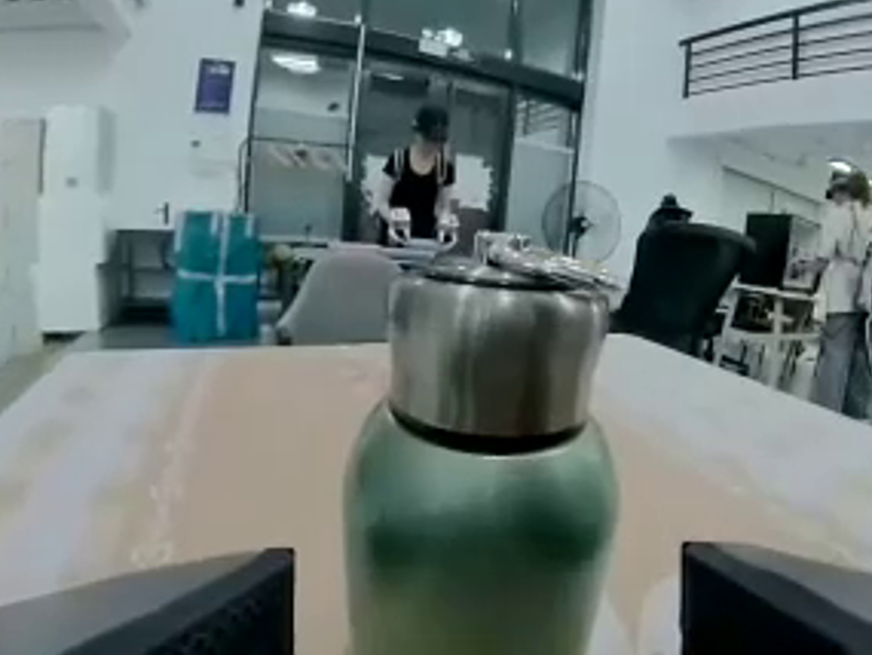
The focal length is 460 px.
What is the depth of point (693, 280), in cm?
143.3
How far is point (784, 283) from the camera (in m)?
2.62
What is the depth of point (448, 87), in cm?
442.6
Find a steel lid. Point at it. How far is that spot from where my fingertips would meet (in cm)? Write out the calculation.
Where the fingertips would meet: pixel (531, 539), depth ≈ 11.0 cm
Steel lid: pixel (500, 356), depth ≈ 9.0 cm
Ahead = object depth − fingertip depth = 9.0 − 11.0 = -2.0 cm
Right of the fingertips ≈ -0.8 cm
Down from the fingertips ≈ -4.8 cm
Straight-line distance = √(ahead² + right² + down²) = √((-2.0)² + (-0.8)² + (-4.8)²) = 5.3 cm
